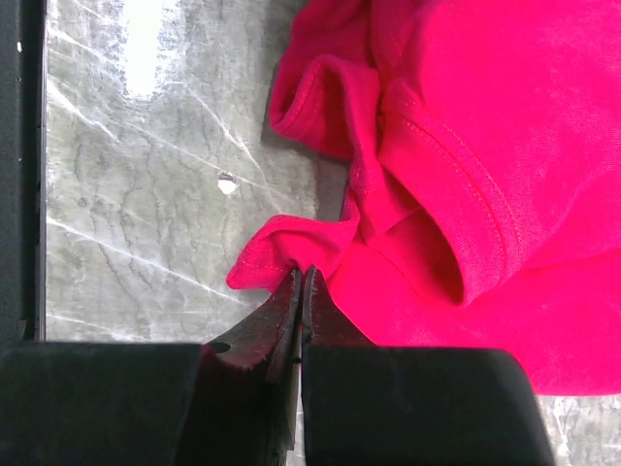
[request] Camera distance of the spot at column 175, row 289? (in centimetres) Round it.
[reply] 17
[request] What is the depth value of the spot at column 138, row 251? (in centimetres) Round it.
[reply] 17
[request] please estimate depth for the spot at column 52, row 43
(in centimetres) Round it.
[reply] 15
